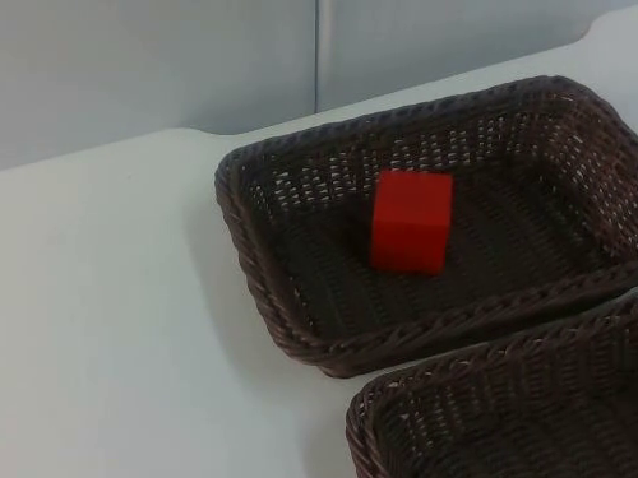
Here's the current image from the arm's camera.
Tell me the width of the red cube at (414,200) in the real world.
I'd say 1.9 in.
